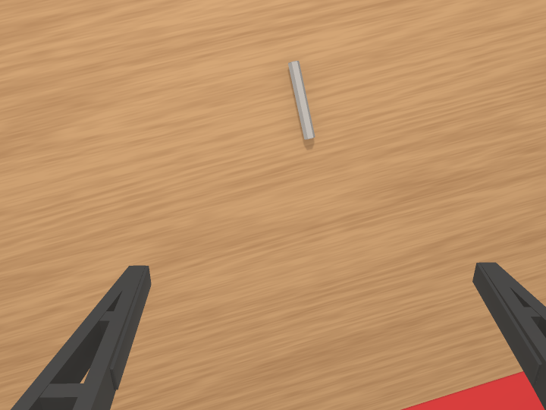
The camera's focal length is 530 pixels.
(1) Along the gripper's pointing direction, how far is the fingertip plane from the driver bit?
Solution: 0.161 meters.
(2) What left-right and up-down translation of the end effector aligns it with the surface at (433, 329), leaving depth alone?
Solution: Right by 0.085 meters / down by 0.134 meters.
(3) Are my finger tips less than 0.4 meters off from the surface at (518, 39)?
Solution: Yes.
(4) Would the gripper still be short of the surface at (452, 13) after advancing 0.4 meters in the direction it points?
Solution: No.
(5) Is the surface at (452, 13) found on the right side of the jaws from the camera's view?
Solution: Yes.
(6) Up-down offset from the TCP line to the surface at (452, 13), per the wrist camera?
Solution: Up by 0.030 meters.
